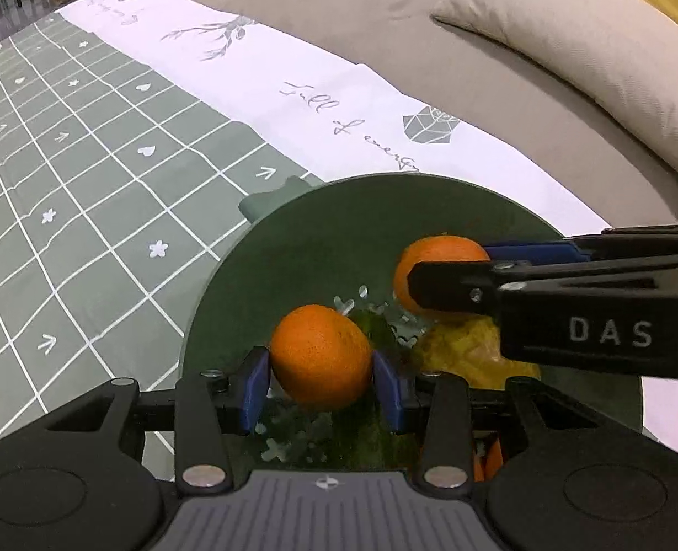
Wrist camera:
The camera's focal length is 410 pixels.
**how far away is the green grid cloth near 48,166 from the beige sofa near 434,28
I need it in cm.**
46.1 centimeters

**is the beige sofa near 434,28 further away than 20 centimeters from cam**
Yes

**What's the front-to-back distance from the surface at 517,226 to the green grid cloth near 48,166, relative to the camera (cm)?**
9.1 centimeters

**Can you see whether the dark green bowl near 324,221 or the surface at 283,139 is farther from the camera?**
The surface at 283,139

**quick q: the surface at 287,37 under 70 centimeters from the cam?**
Yes

